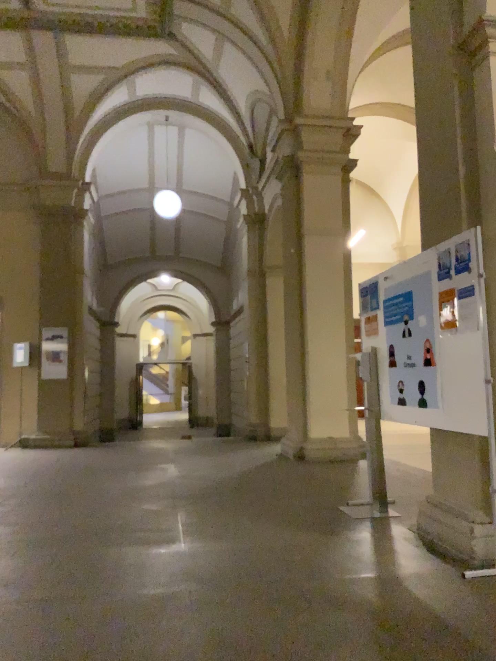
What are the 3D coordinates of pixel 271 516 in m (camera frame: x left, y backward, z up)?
(-0.19, -4.30, -1.51)

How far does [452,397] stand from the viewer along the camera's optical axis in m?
3.54

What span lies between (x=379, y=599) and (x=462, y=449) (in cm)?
123

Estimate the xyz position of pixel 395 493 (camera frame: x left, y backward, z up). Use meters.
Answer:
(-1.32, -4.91, -1.51)

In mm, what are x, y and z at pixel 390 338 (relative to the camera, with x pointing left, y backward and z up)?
(-1128, -4348, -118)

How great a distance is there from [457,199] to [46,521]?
377 cm

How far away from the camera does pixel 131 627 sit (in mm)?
2447

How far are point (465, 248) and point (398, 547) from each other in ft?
6.30

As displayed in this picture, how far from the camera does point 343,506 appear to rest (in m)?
4.61

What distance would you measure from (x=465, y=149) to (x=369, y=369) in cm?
205

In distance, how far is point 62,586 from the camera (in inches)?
116

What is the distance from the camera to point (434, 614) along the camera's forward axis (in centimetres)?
252

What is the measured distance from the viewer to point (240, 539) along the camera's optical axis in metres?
3.70

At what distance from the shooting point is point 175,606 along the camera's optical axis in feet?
8.68

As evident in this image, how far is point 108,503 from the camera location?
4777 mm

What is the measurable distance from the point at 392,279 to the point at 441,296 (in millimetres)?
755

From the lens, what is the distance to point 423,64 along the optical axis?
395cm
